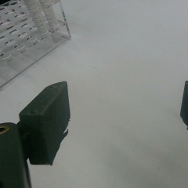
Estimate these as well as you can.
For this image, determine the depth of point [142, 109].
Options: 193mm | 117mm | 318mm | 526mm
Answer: 193mm
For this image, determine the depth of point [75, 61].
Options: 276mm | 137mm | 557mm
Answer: 276mm
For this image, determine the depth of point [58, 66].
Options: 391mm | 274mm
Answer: 274mm
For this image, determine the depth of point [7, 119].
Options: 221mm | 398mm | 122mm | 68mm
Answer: 221mm
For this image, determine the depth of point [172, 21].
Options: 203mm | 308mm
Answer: 308mm
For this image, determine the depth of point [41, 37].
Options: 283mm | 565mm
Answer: 283mm
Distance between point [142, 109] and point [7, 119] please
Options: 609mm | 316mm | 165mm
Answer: 165mm
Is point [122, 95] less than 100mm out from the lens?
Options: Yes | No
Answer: No
